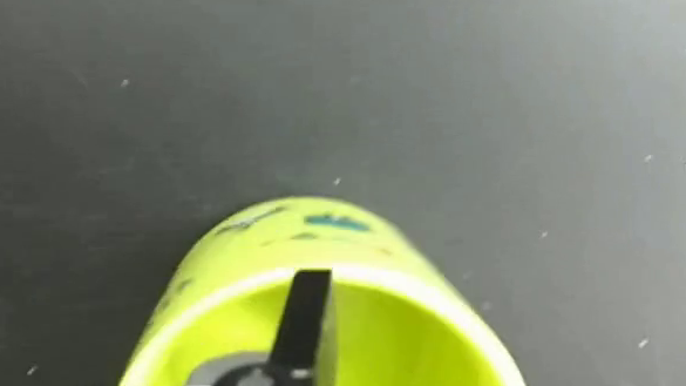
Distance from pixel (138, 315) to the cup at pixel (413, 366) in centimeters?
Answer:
roughly 8.1 centimetres
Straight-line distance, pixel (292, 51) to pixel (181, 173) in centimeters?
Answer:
~4.7 centimetres
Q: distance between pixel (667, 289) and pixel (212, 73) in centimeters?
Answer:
I'd say 15.6 centimetres.
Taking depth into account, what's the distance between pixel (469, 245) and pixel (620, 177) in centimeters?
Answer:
5.2 centimetres or so.
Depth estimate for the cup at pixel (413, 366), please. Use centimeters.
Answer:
It's 24.9 centimetres away.
